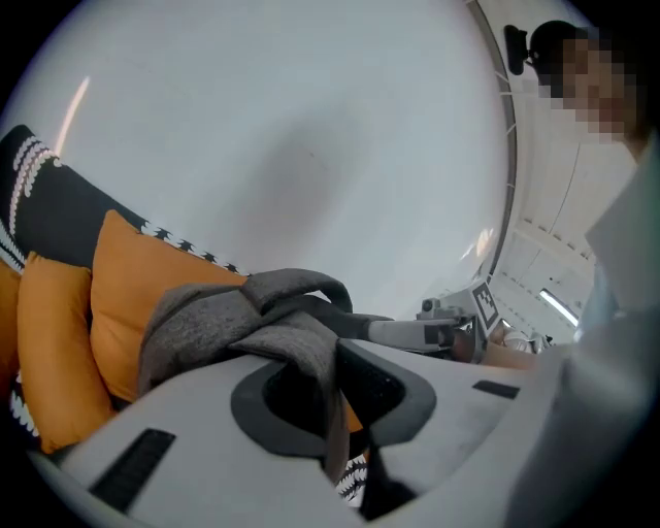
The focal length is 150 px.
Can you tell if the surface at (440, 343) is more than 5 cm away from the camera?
Yes.
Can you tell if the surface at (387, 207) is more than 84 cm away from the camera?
No.
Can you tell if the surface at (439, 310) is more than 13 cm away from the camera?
Yes.
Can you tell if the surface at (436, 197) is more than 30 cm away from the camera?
Yes.
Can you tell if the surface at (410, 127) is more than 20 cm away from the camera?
Yes.
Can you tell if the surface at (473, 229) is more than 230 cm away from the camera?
No.
